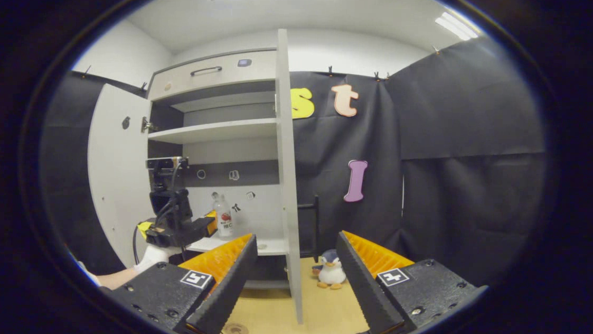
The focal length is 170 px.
Query: distance from camera to the point at <233, 80>, in inches?
Result: About 17.4 inches
Query: What distance is the point at <357, 165> from the camera at, in inches?
Result: About 40.0 inches
Query: Order the point at <359, 128> and the point at <239, 233> by distance to the camera: which is closest?
Result: The point at <239, 233>
Query: how far away is the point at <404, 211> from the camera in this shot
I need it in inches.
Result: About 38.9 inches
Query: Depth to the point at <368, 123>, please. I need it in inches.
Result: About 39.8 inches
Query: Tell me the distance from the viewpoint to the point at <395, 204>. I need it in inches.
Result: About 39.8 inches
